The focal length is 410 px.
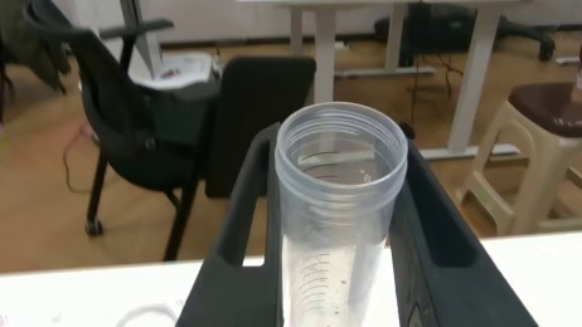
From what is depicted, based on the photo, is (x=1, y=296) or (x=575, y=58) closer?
(x=1, y=296)

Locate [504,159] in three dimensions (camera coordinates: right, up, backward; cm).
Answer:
(81.0, 1.7, -152.7)

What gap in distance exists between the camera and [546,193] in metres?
1.152

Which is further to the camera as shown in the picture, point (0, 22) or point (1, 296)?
point (0, 22)

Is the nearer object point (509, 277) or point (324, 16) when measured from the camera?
point (509, 277)

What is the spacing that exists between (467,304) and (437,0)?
55.01 inches

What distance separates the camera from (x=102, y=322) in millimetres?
254

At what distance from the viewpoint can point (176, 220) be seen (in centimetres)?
94.8

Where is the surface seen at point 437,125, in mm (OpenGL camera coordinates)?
(732, 193, -2016)

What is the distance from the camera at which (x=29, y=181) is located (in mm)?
1691

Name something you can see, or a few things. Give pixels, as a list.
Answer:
- clear test tube (340, 228)

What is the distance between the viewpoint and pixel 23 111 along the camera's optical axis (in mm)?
2210

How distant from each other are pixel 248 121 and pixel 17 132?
171.6cm

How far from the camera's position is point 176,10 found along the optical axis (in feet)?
9.542

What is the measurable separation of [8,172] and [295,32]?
159.3 centimetres

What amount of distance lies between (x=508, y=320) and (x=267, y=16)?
3.161m

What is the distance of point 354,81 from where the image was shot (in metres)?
2.461

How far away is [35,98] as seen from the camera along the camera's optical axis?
2343 millimetres
